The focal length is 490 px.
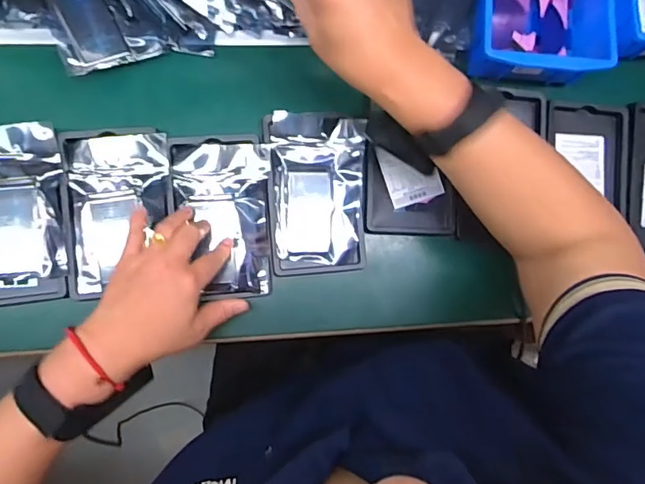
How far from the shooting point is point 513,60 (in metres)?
0.47

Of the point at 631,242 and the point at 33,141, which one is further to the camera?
the point at 33,141

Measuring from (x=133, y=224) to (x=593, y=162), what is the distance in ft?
1.56

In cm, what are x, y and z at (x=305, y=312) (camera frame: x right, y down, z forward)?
(-1.7, 7.1, 49.3)

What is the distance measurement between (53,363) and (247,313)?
17.1 centimetres

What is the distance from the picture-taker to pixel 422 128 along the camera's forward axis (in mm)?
367

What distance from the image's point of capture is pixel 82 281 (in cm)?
46.3

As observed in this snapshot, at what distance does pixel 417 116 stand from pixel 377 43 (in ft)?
0.20

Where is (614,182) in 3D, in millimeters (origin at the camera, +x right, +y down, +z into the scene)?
(317, -64, 520)

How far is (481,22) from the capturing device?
463 mm

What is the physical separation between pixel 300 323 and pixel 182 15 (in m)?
0.32

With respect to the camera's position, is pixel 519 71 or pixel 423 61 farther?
pixel 519 71

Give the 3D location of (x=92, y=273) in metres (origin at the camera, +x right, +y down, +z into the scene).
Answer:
(-0.219, 0.030, 0.469)

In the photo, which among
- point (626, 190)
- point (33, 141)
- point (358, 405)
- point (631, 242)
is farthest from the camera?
point (626, 190)

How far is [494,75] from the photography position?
49.2 centimetres

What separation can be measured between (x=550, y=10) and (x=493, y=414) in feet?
1.41

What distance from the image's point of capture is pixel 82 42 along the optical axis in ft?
1.49

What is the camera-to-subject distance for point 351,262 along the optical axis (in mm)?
488

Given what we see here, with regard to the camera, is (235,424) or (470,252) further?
(470,252)

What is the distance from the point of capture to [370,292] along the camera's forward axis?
0.49 metres

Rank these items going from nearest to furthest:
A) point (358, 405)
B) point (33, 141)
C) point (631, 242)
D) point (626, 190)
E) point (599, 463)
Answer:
point (599, 463)
point (358, 405)
point (631, 242)
point (33, 141)
point (626, 190)

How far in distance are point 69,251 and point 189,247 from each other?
0.423ft

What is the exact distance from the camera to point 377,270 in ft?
1.61
